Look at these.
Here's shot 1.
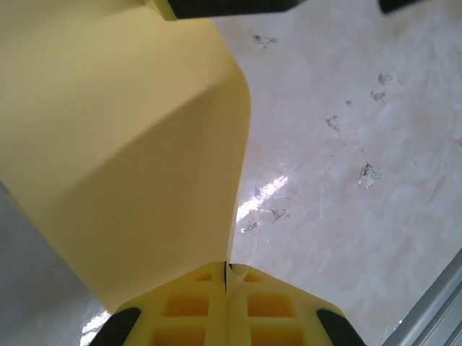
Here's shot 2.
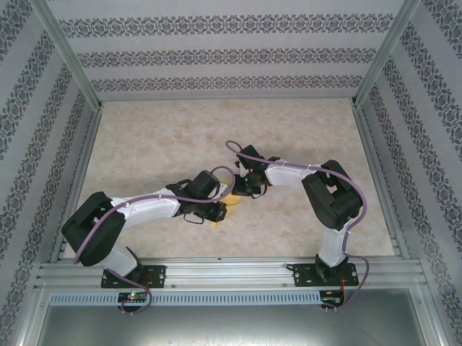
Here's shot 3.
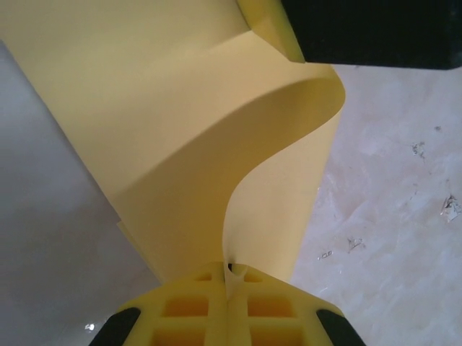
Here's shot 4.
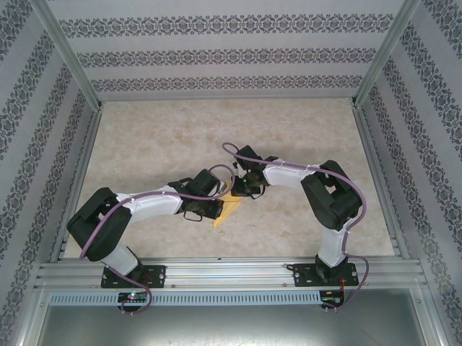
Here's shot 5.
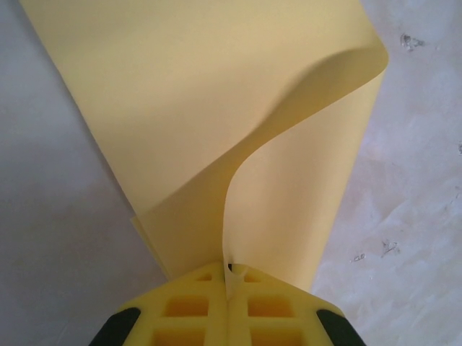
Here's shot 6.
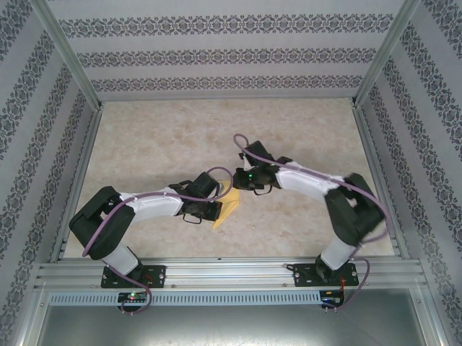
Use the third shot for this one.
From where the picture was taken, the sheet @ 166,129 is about 9.8cm away.
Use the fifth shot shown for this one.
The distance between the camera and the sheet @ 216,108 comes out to 8.3cm.
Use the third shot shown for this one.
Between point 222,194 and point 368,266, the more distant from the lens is point 368,266.
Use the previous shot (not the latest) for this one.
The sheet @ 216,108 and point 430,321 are 14.3cm apart.
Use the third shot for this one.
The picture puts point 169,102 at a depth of 9.7cm.
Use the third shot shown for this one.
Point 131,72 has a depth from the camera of 9.2cm.
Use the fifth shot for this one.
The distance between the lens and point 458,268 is 13.4cm.
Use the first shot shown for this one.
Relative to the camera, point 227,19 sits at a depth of 12.1cm.
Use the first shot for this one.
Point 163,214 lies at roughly 11.6cm from the camera.
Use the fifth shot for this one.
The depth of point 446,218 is 12.6cm.
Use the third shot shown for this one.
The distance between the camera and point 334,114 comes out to 11.7cm.
